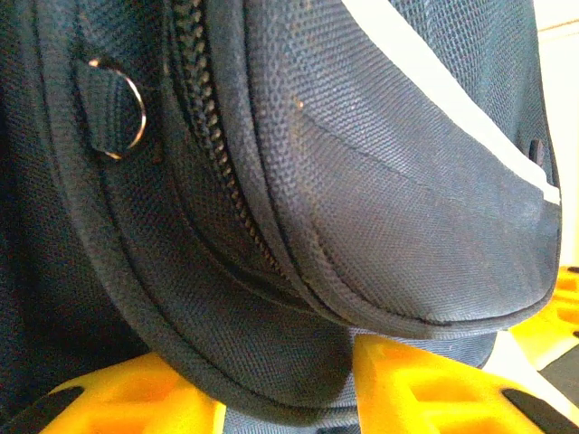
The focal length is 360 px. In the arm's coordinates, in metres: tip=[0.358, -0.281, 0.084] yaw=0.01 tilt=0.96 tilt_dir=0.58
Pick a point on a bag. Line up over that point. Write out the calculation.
Bag: pixel (260, 183)
Where the gripper would land: (293, 349)
Gap right in the image ≈ -0.031 m
Gap up in the image ≈ 0.040 m
Image right, in the arm's axes = (cos(yaw), sin(yaw)) = (cos(0.01), sin(0.01)) = (1.000, 0.010)
Image up, in the arm's axes = (-sin(yaw), cos(yaw)) = (-0.010, 1.000)
Move = gap right * image right + gap up * image up = -0.031 * (1.000, 0.010) + 0.040 * (-0.010, 1.000) = (-0.031, 0.040) m
Goal = tip + move = (0.358, -0.281) + (-0.031, 0.040) = (0.327, -0.241) m
Distance to move = sqrt((-0.031)^2 + 0.040^2) = 0.051 m
Lined up before moving (within 0.02 m)? 0.051 >= 0.02, so no
